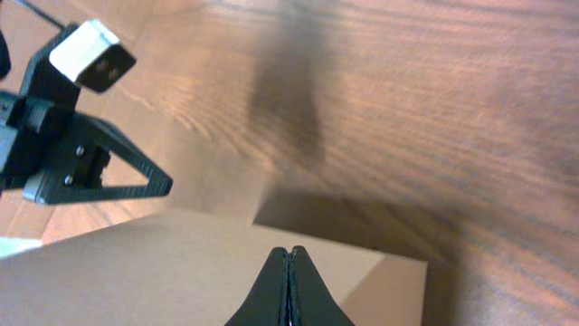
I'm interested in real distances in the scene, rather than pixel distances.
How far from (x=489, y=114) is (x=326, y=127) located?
14.8cm

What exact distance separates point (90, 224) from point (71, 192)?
1.683ft

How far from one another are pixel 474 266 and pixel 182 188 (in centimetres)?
38.4

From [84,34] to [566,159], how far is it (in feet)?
1.10

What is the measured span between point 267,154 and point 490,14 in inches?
10.11

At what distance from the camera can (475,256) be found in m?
0.21

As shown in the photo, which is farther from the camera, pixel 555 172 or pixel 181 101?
pixel 181 101

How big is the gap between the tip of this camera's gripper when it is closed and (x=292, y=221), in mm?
218

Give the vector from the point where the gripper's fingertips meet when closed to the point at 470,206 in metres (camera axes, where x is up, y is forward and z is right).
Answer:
(0.002, 0.124, 0.138)

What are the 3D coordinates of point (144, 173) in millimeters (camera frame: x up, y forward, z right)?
(-8, 213, -104)

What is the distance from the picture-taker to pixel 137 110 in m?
0.64

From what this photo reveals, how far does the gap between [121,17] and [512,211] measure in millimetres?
891

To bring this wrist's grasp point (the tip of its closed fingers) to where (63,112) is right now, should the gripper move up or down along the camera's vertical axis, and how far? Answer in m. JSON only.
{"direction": "up", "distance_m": 0.067}

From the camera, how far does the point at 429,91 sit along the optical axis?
26.3 centimetres

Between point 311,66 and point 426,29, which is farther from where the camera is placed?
point 311,66

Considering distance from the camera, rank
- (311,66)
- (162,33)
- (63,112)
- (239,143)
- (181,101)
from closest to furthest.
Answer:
(63,112) < (311,66) < (239,143) < (181,101) < (162,33)

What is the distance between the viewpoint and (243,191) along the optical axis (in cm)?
36.7

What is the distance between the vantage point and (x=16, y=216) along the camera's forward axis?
73.2 centimetres

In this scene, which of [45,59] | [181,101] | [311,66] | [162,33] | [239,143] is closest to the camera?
[45,59]

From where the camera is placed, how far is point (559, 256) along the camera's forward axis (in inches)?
7.20

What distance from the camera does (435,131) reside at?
0.25 meters

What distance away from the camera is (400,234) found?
243 mm

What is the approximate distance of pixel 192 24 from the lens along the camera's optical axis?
1.955 ft

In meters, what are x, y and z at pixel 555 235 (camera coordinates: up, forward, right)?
(-0.047, 0.186, 0.172)

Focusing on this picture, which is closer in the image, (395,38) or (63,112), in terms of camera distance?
(63,112)

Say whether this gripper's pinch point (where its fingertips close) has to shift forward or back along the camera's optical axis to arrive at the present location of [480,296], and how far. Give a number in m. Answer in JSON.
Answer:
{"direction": "forward", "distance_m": 0.105}

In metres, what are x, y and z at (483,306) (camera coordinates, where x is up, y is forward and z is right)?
(-0.098, 0.198, 0.134)
